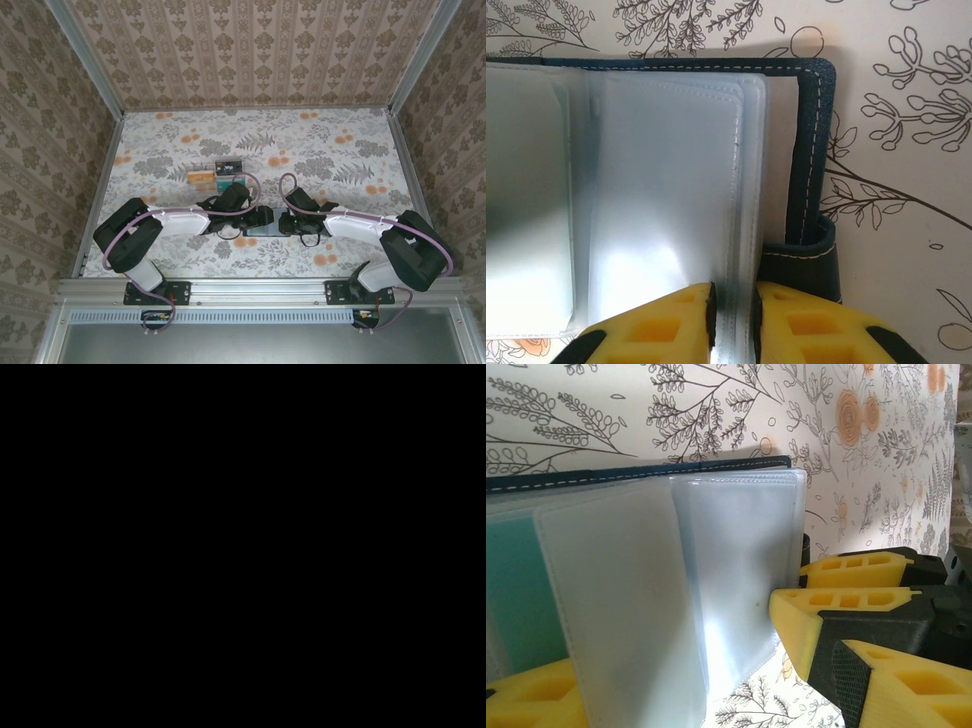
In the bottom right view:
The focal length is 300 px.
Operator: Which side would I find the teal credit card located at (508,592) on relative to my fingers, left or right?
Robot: In the photo, the teal credit card located at (508,592) is found to the left of the gripper.
